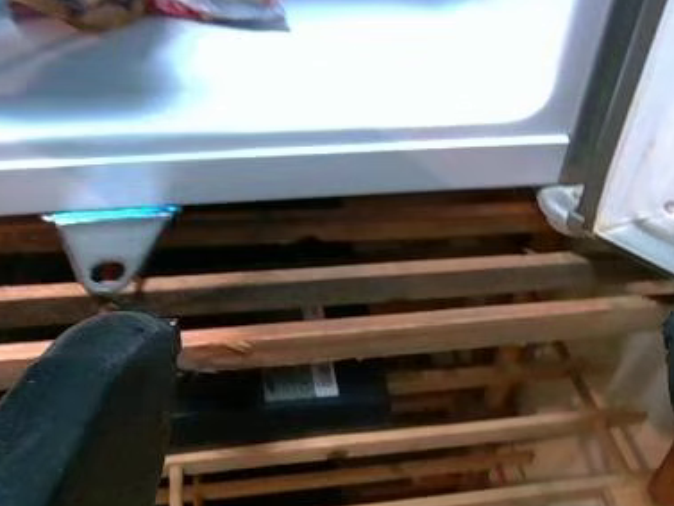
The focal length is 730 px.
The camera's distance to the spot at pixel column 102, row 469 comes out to seven centimetres.
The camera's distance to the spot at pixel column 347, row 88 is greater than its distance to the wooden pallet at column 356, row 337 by four centimetres.
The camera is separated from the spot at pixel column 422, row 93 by thirty-two centimetres.
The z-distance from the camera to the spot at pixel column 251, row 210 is thirty-one centimetres.
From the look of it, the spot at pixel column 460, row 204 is thirty-two centimetres from the camera.
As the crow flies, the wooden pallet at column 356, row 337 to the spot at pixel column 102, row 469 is twenty-one centimetres.
